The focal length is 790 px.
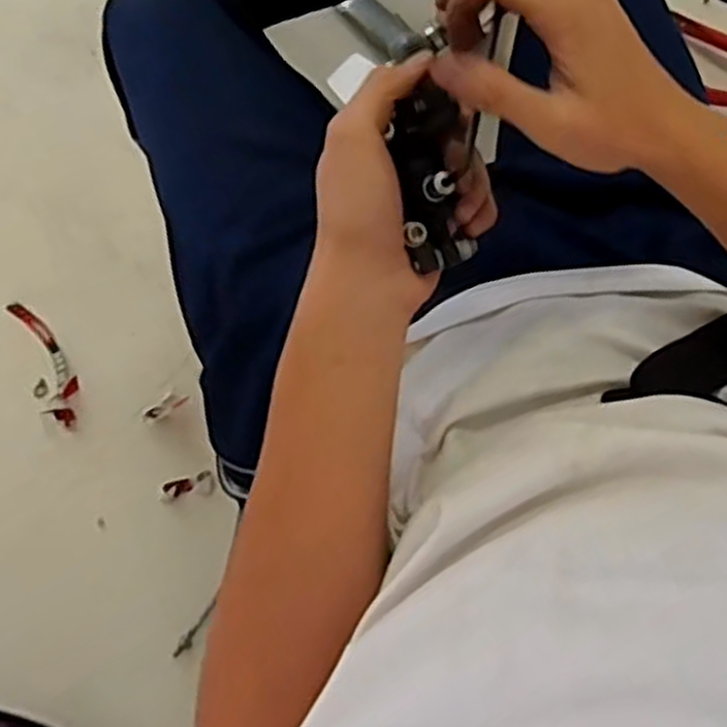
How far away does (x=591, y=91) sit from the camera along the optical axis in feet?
1.053

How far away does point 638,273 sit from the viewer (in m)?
0.448

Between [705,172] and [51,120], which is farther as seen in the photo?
[51,120]

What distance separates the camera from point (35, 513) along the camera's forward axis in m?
1.093

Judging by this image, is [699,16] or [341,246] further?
[699,16]

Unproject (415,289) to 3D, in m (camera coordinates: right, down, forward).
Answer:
(0.026, -0.036, 0.376)

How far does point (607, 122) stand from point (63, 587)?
3.063 feet

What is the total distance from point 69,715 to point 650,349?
0.872 m

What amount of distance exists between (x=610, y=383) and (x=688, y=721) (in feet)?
0.582

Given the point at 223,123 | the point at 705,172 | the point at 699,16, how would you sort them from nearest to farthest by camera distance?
the point at 705,172 < the point at 223,123 < the point at 699,16

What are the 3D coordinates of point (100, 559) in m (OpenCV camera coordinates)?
(-0.301, 0.219, 1.065)

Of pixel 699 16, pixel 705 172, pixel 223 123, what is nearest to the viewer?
pixel 705 172

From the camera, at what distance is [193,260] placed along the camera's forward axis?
1.888ft

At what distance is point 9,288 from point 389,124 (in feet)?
3.123

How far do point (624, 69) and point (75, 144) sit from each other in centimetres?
101.4

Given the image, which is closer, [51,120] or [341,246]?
[341,246]

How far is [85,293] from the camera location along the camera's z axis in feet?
3.762

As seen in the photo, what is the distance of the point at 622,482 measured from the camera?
34.1cm

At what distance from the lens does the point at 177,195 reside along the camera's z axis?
0.586 m

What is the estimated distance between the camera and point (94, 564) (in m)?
1.065

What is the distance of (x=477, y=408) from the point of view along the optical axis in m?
0.401

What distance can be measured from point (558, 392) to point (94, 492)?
0.814 m

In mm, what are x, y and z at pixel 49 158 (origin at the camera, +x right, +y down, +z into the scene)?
(-441, -300, 1180)
